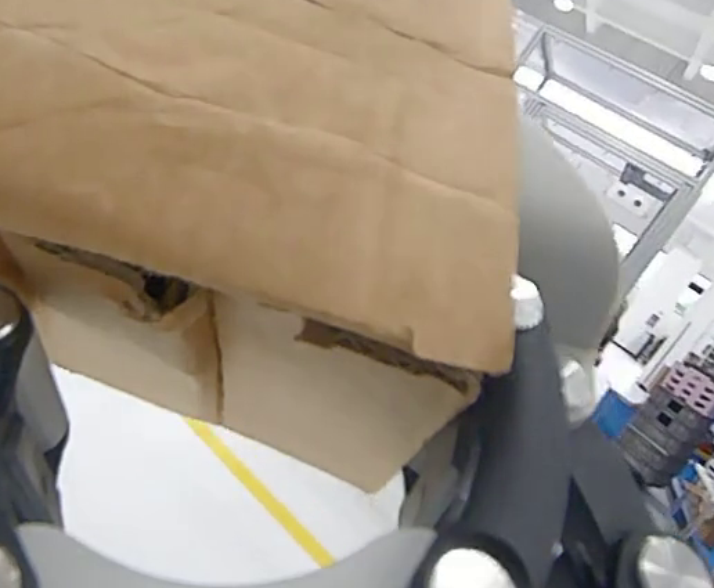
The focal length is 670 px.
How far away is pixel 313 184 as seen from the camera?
7.4cm

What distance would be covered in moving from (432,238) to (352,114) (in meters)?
0.02

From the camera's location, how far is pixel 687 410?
4444 mm

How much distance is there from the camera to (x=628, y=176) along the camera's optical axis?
20.548 feet

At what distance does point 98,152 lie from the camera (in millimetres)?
70

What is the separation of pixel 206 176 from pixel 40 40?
28 mm

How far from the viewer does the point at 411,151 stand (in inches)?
3.09

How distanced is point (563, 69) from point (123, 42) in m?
7.08

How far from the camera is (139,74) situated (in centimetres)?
7.4

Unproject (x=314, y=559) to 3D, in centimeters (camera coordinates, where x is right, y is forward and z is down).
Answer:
(-14.5, 211.9, 76.0)

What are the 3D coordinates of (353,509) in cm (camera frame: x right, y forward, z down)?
(-4.0, 250.1, 73.0)

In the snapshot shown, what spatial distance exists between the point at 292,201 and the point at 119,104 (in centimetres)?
2.3

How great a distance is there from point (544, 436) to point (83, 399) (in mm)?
2117

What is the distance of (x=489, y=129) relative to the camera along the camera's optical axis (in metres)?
0.08

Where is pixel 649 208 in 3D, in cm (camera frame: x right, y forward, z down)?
(252.0, 617.9, -75.4)

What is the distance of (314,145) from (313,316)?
1.9 centimetres

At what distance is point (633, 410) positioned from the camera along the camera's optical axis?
193.88 inches

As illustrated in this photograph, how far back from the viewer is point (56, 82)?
7.1cm
